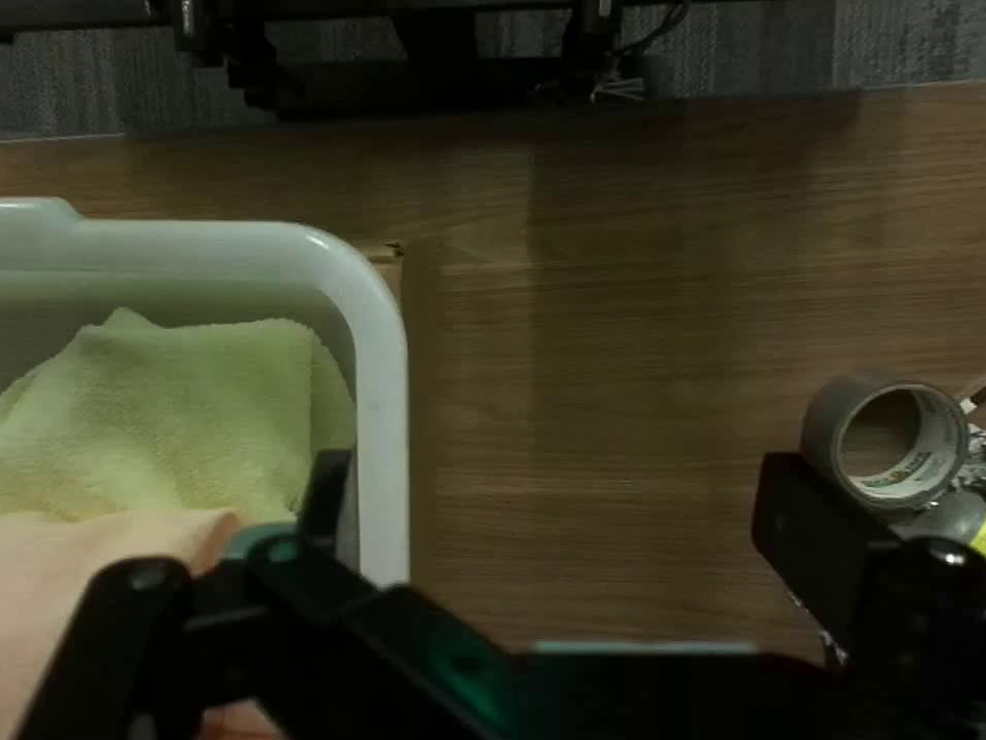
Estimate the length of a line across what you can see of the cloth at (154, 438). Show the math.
True size ≈ 6.1 cm
Edge pixels: (154, 508), (155, 324)
Size in pixels = √((155 − 154)² + (508 − 324)²) = 184 px
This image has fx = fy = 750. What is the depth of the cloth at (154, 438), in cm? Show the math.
Depth = focal length × true size ÷ size in pixels = 750 × 6.1 ÷ 184 = 24.9 cm
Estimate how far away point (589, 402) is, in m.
0.552
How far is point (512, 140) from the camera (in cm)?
52.8
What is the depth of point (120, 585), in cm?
10.4
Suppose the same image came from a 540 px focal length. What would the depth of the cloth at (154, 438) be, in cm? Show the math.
Depth = focal length × true size ÷ size in pixels = 540 × 6.1 ÷ 184 = 17.9 cm
